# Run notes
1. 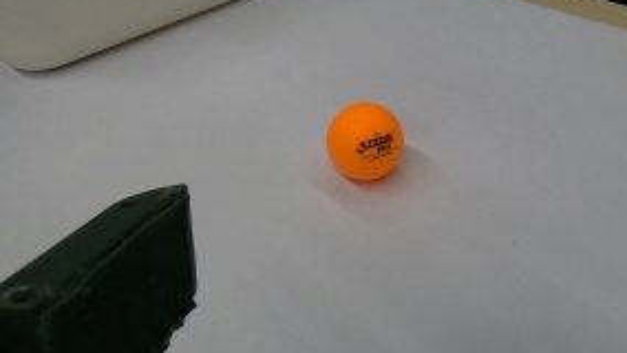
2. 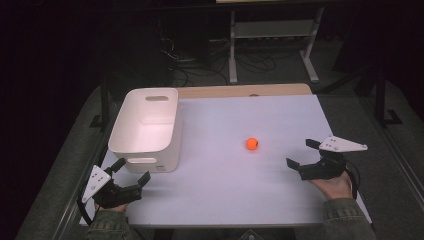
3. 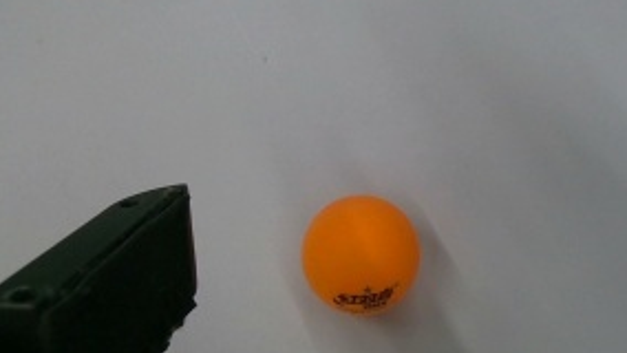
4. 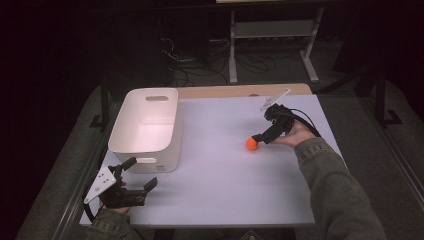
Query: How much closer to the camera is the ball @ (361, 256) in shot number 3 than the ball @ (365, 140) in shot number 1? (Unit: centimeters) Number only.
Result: 8.1
